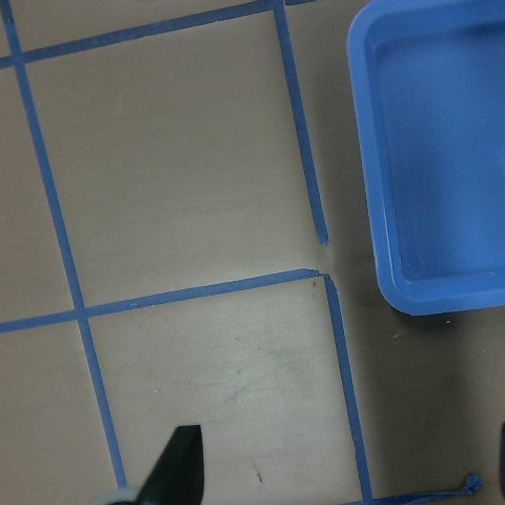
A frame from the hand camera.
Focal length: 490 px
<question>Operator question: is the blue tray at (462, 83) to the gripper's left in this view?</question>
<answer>no</answer>
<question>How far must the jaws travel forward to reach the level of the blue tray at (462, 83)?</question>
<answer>29.3 centimeters.</answer>
